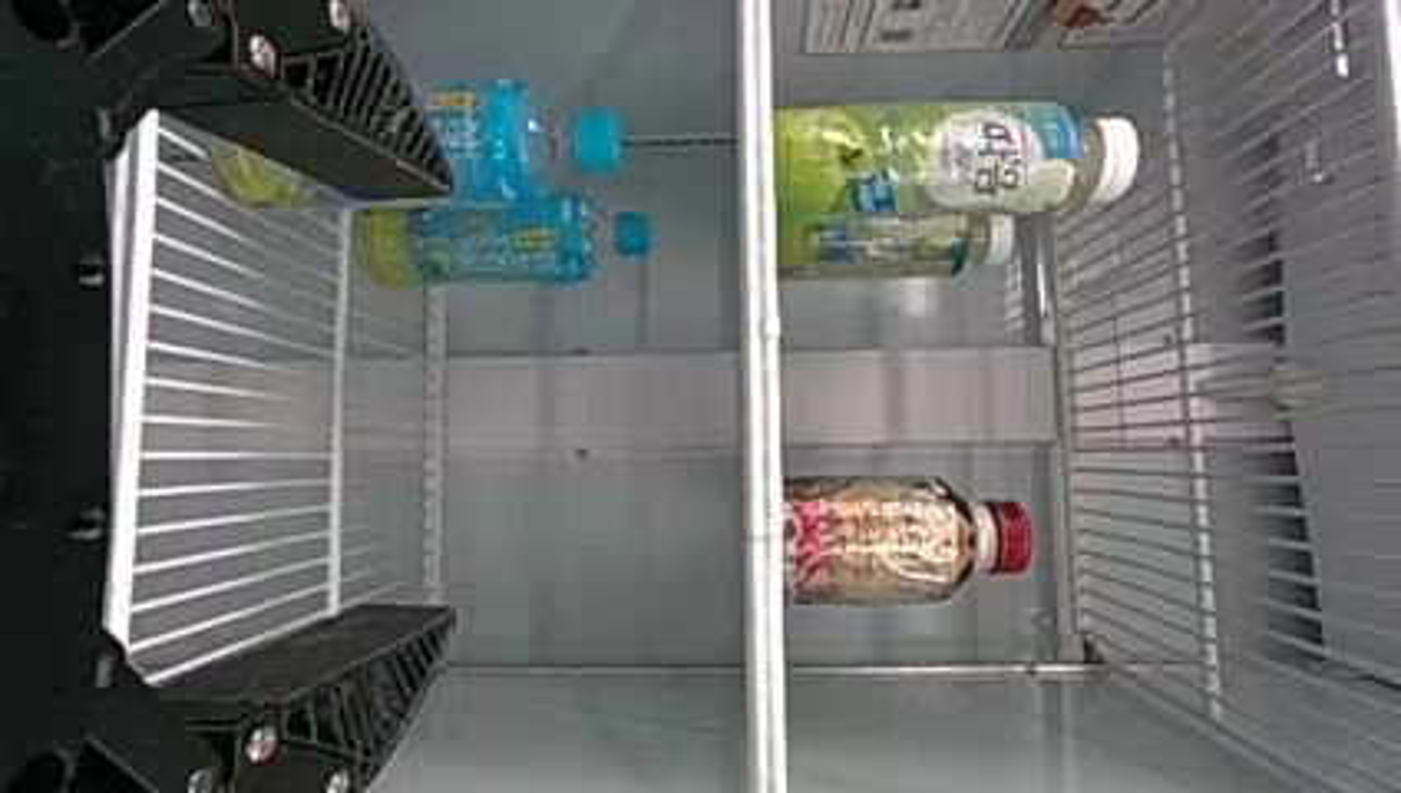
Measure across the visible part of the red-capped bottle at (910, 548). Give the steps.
Real size ≈ 6.0 cm
Endpoints: (910, 480), (910, 603)
Apparent size = 603 − 480 = 123 px
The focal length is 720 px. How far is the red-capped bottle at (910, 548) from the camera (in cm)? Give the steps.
Distance = focal length × real size / apparent size = 720 × 6.0 / 123 = 35.1 cm
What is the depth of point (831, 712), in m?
0.511
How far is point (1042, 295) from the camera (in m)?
0.652
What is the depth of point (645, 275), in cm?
67.5
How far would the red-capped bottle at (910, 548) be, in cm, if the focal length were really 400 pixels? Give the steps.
Distance = focal length × real size / apparent size = 400 × 6.0 / 123 = 19.5 cm
